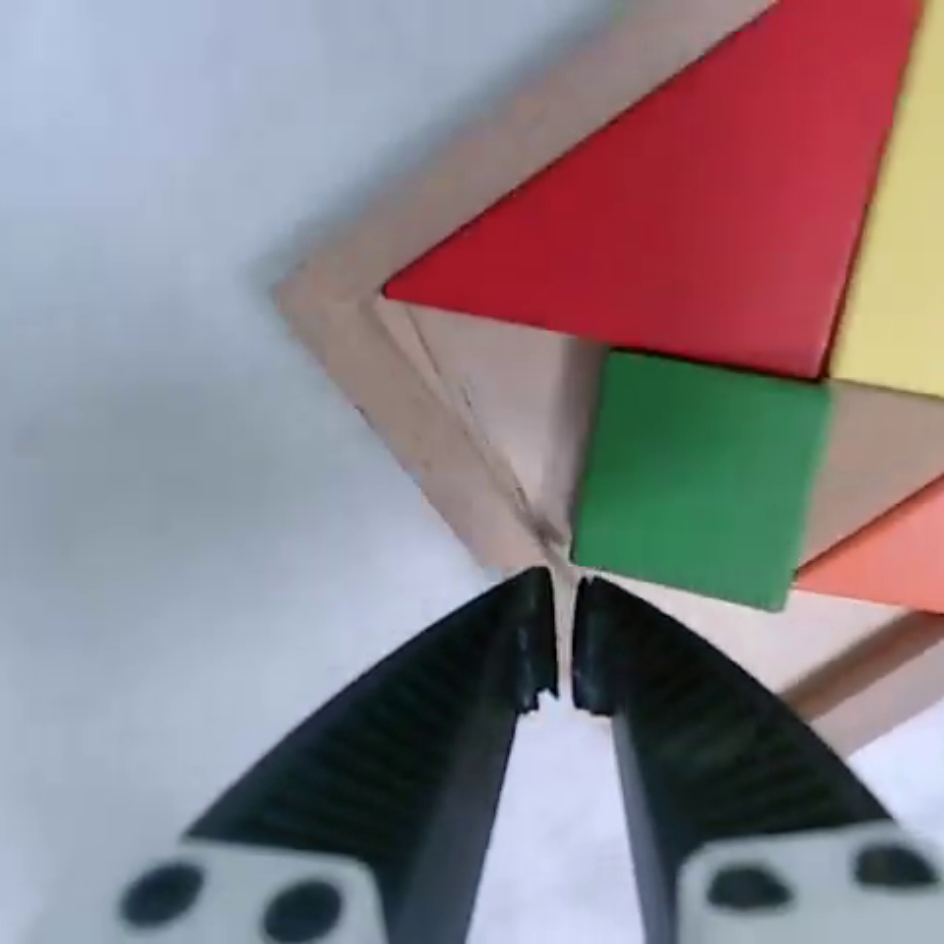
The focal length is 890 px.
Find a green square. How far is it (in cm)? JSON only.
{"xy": [701, 471], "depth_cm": 14.5}
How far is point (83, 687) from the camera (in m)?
0.16
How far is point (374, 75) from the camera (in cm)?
14.3
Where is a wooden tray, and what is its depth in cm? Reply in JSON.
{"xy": [419, 423], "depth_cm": 15.0}
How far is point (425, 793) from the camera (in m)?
0.09
